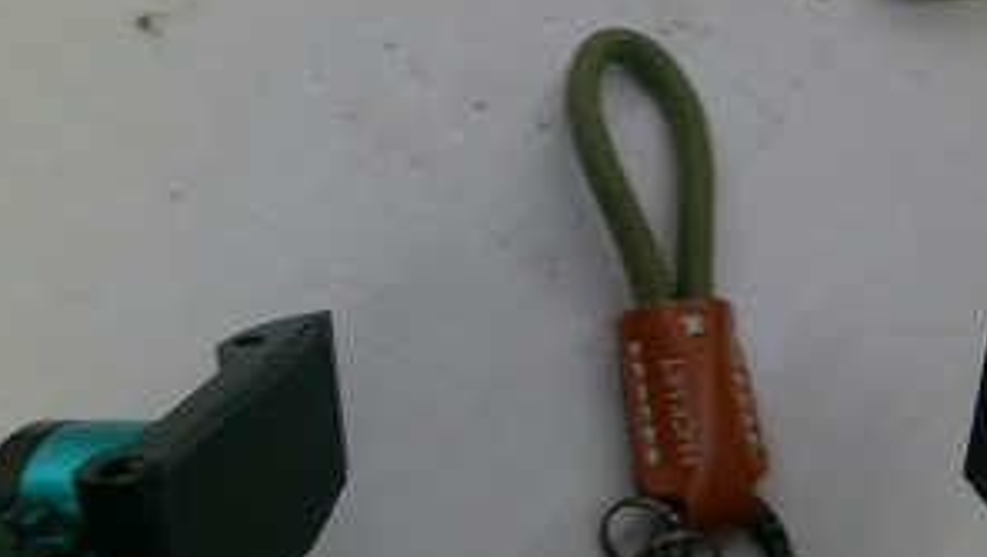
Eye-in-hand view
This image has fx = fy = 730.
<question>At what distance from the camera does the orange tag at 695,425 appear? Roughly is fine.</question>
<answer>12 centimetres</answer>
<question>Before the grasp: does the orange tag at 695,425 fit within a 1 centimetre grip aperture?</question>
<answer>no</answer>
